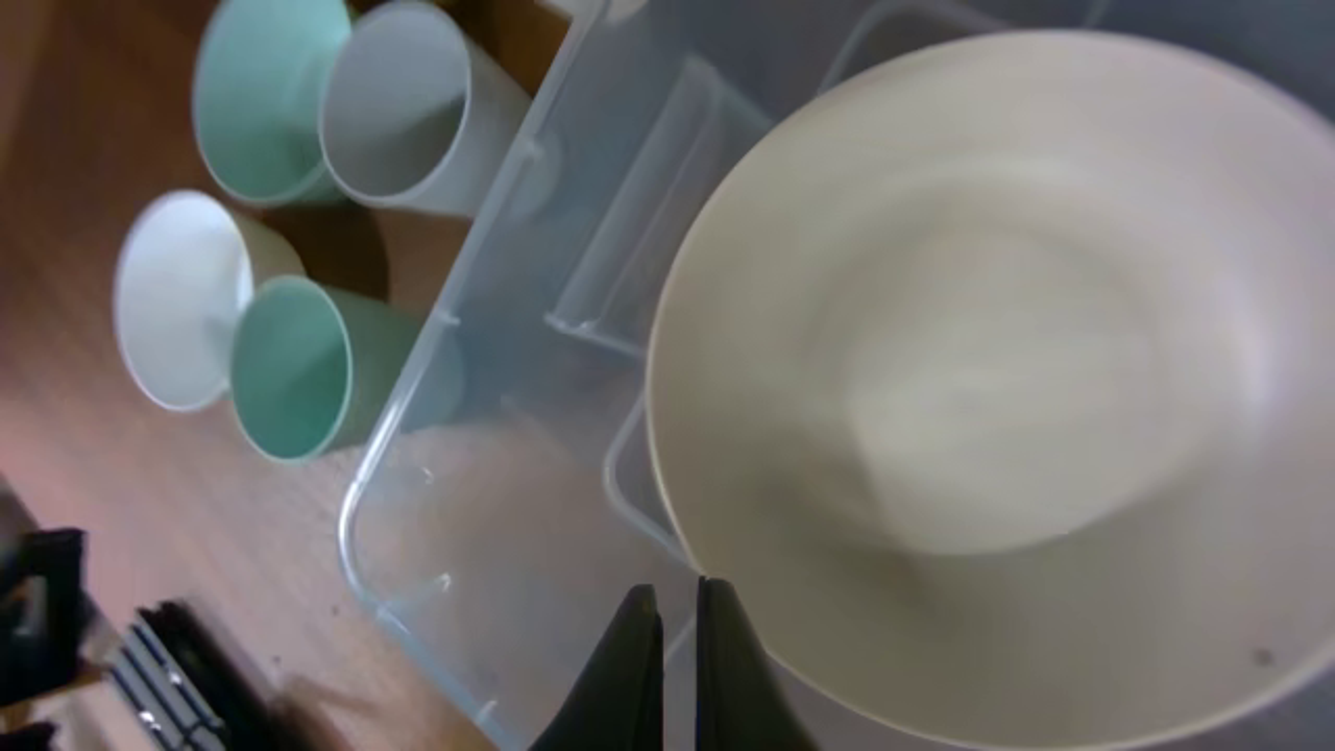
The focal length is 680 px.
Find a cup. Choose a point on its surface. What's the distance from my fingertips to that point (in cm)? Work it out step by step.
Where the fingertips would meet: at (660, 621), depth: about 9.5 cm
Cup: at (424, 107), depth: about 30.1 cm
Ahead = object depth - fingertip depth = 30.1 - 9.5 = 20.6 cm
Right of the fingertips: about -10.6 cm
Down from the fingertips: about -15.3 cm
Distance = sqrt(ahead^2 + right^2 + down^2) = sqrt(20.6^2 + (-10.6)^2 + (-15.3)^2) = 27.8 cm
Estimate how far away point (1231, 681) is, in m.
0.17
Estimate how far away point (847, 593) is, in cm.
22.9
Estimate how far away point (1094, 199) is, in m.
0.21
